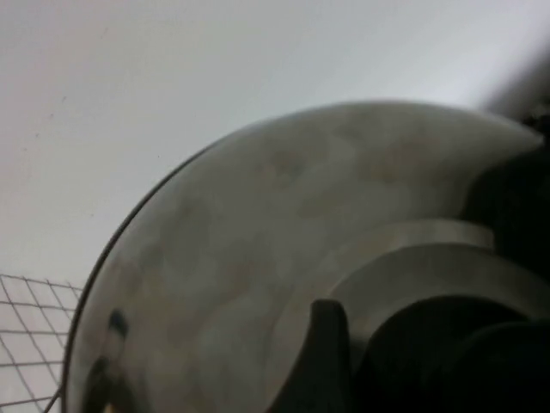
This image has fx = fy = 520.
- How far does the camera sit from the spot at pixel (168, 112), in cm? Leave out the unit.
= 54.1
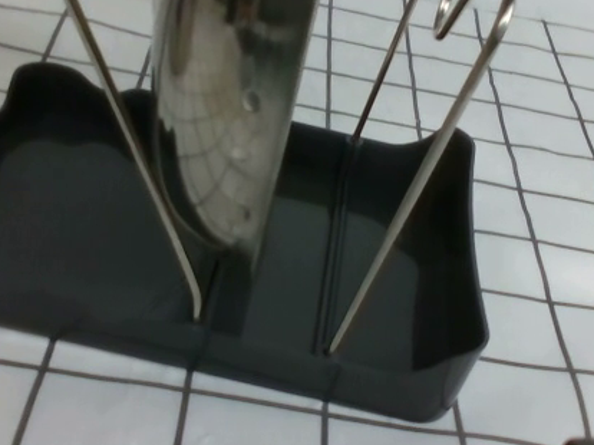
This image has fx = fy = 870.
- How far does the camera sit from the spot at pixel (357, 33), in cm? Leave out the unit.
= 54.3
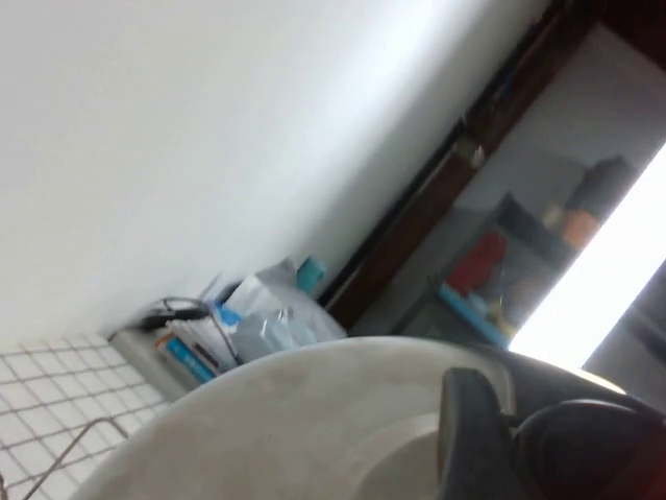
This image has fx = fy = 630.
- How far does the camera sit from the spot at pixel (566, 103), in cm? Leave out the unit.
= 285.7
